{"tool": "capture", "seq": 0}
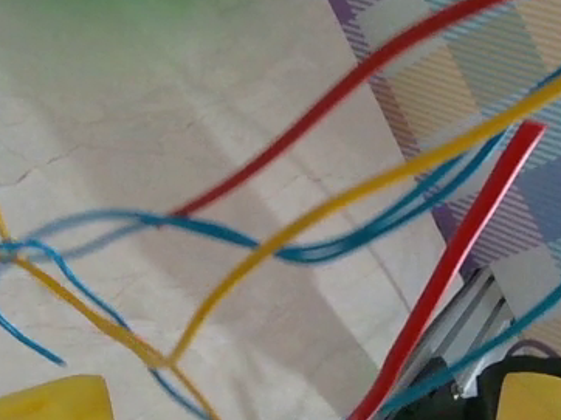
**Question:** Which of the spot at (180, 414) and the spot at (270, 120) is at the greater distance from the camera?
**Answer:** spot at (270, 120)

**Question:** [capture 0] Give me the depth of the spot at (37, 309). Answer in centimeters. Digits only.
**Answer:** 31.2

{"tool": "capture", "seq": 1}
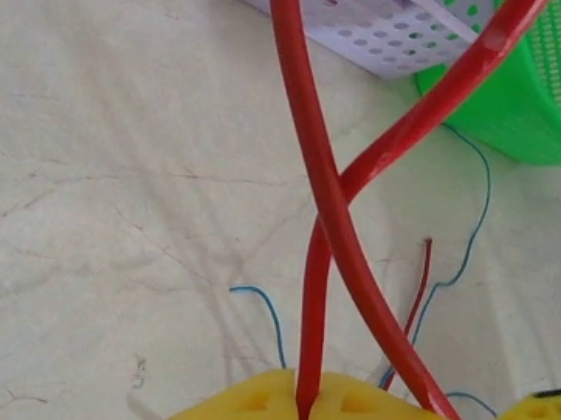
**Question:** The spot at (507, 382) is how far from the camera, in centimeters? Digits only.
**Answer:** 45.5

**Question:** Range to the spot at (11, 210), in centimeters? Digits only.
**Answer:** 22.3

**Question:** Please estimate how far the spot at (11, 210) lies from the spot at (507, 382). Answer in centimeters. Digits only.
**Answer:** 37.7

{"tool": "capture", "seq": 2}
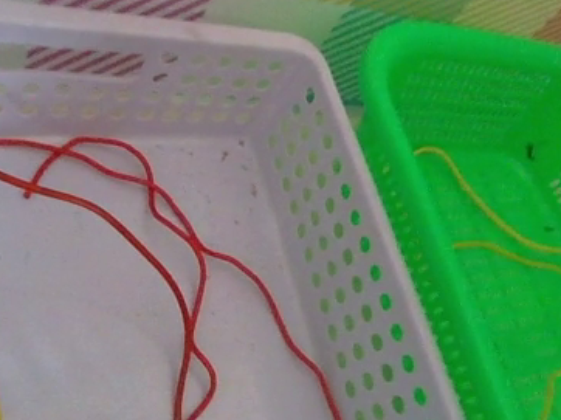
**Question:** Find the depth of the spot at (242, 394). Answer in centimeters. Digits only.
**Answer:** 30.2

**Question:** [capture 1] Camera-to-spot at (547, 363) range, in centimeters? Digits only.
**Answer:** 51.3

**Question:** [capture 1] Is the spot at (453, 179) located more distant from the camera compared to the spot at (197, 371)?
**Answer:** Yes

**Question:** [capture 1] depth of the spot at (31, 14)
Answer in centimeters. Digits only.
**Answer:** 24.3

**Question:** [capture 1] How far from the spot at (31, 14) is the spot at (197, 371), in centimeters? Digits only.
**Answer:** 16.2

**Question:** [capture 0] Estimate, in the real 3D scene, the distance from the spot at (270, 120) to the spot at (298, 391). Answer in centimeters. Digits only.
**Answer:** 22.3

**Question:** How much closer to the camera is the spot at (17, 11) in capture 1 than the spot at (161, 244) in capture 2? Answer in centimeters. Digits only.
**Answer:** 8.1

